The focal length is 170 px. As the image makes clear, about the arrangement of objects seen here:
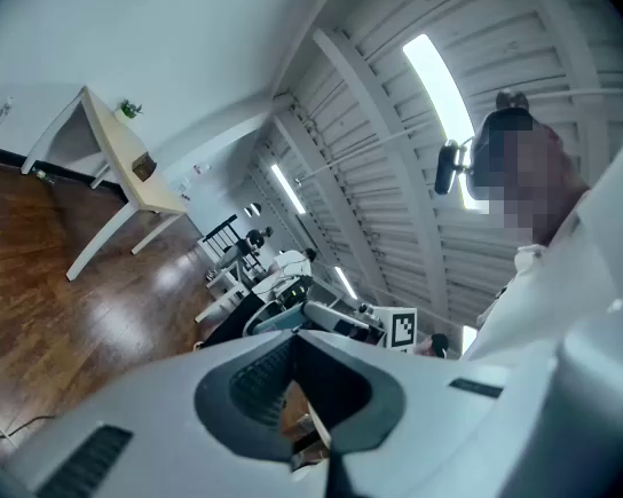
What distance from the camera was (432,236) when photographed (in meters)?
1.904

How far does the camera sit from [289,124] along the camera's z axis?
2408 mm

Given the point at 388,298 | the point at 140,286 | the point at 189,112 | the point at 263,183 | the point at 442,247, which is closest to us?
the point at 140,286

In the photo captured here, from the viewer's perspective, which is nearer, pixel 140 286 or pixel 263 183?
pixel 140 286

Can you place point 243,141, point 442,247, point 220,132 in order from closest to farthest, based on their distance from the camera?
1. point 220,132
2. point 442,247
3. point 243,141

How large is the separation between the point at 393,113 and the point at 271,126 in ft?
9.114

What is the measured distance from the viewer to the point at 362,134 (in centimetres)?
192.2

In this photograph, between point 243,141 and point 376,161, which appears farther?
point 243,141

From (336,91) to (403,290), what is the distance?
3.757m

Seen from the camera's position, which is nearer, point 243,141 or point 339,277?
point 243,141

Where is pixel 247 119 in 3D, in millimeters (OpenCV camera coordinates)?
(-853, -1803, 1957)

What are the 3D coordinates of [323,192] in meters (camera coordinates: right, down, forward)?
(0.212, -0.960, 2.874)

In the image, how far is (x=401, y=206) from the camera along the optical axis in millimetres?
2233

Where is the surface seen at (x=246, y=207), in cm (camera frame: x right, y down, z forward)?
(-190.5, -122.6, 481.0)

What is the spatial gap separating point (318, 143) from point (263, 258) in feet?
11.522

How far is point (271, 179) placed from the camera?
4403mm

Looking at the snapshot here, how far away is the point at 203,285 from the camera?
8.095 ft

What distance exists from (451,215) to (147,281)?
3278 millimetres

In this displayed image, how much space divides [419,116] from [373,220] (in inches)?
71.21

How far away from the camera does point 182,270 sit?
6.924ft

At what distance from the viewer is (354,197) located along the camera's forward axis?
2.894 metres

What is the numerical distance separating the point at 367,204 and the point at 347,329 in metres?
2.807

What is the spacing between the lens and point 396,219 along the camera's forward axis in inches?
96.76
